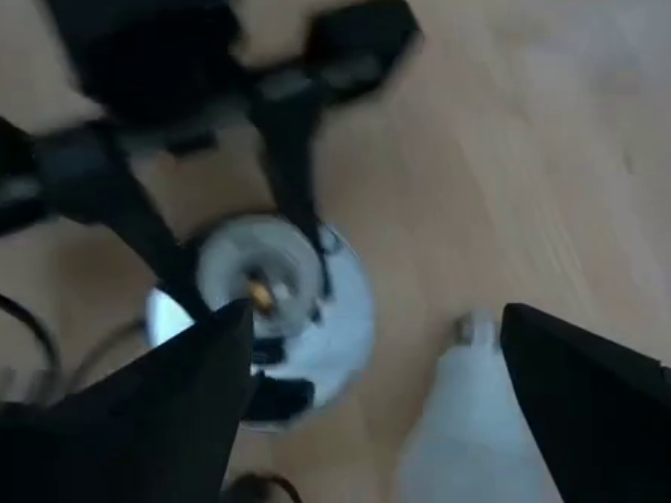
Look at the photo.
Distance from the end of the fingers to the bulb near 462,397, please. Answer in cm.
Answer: ~13.4 cm
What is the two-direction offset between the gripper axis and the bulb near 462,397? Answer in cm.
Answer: Right 5.0 cm / down 9.1 cm
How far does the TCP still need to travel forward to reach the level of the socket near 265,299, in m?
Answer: ~0.089 m
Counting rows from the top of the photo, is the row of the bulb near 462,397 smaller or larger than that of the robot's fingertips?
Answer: Larger
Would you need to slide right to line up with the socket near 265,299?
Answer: Nope
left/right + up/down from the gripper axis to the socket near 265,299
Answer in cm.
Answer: Left 3.7 cm / down 4.4 cm
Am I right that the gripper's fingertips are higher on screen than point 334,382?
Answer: Yep
